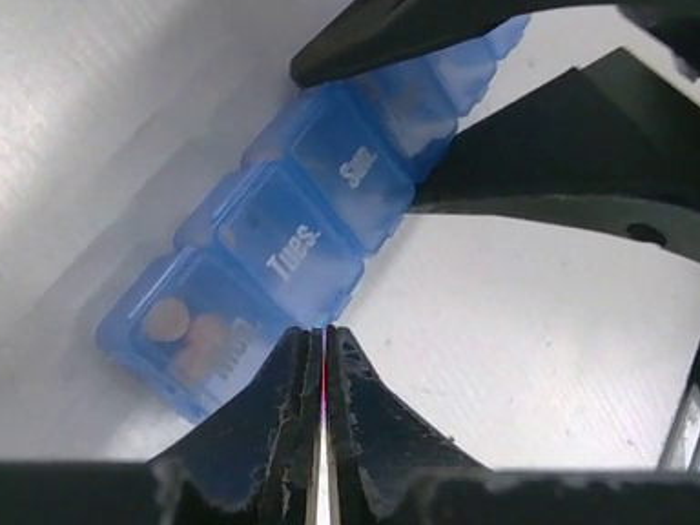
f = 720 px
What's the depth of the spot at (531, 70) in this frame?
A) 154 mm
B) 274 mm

B

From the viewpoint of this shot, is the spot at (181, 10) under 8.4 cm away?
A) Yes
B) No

B

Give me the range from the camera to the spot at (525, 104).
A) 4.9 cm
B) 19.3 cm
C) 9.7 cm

B

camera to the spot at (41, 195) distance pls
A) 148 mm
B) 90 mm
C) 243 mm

A

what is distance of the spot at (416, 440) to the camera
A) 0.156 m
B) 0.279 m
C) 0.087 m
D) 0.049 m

C

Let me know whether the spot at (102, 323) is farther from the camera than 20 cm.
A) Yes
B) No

B

